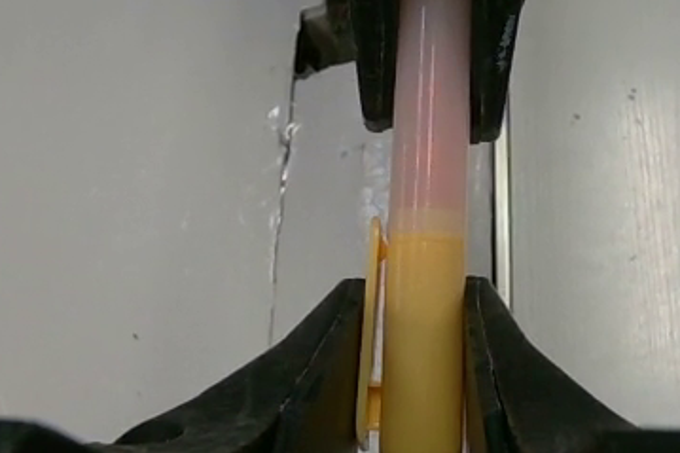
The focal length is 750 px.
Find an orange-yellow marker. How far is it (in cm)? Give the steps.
Location: (429, 194)
Endpoints: (393, 165), (467, 166)
Apparent span = √((467 − 393)² + (166 − 165)²) = 74 px
Actual span ≈ 1.4 cm
Distance from the camera = focal length × actual span / apparent span = 750 × 1.4 / 74 = 14.2 cm
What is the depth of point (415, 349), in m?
0.12
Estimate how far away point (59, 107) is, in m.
0.59
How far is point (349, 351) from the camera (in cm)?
11.9
